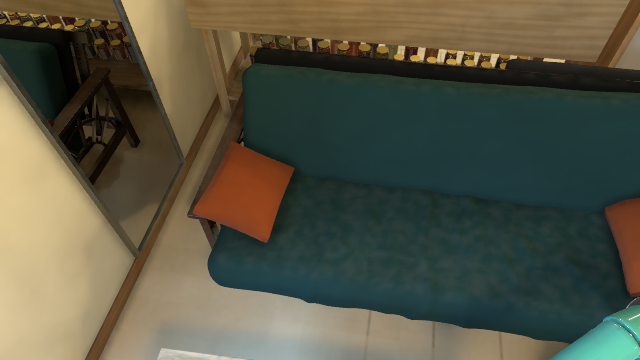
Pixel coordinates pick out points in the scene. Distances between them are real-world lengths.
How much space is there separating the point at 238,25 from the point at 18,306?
64.58 inches

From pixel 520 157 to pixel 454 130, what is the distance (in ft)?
1.005

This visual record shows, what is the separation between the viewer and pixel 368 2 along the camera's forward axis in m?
2.128

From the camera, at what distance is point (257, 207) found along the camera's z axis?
5.927ft

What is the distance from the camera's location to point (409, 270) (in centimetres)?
173.7

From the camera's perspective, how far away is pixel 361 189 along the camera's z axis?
6.716 ft

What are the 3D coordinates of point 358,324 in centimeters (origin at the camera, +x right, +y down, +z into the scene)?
(18.4, 69.2, 210.4)

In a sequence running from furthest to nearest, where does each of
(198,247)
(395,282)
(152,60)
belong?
(198,247), (152,60), (395,282)

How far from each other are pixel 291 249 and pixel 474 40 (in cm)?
137.0

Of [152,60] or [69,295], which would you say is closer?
[69,295]

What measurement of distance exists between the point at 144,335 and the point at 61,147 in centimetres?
99.9

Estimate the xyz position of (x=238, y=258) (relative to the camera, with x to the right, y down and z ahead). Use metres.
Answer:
(-0.330, 0.318, 1.779)

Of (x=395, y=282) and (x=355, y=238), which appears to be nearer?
(x=395, y=282)

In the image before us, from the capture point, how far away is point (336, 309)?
7.062 feet

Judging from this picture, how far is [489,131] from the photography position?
185.1 centimetres

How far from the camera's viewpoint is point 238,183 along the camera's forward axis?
6.035ft

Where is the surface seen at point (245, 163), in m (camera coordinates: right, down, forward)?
(-0.326, -0.072, 1.925)

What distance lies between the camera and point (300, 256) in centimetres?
178.1

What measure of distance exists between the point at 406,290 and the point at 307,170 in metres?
0.732

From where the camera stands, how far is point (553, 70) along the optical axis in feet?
6.670

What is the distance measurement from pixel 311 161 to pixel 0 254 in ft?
4.035

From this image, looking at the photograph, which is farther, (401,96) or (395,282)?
(401,96)

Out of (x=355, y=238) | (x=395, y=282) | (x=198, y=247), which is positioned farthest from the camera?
(x=198, y=247)
